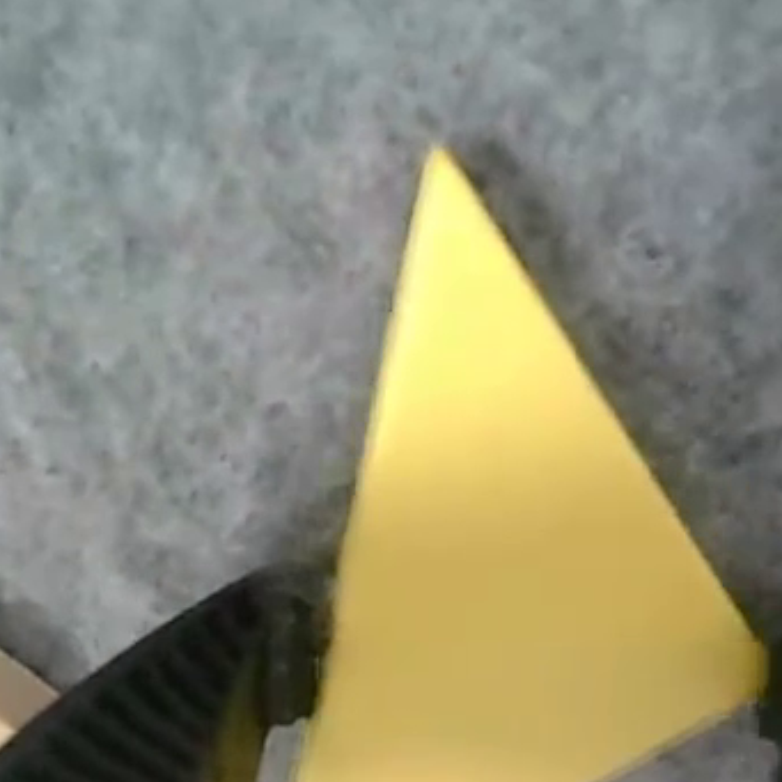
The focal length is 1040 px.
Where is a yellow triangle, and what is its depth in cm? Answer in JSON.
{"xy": [535, 629], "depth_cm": 11.2}
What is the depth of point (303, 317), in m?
0.106
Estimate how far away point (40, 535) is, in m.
0.115
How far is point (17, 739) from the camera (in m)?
0.091
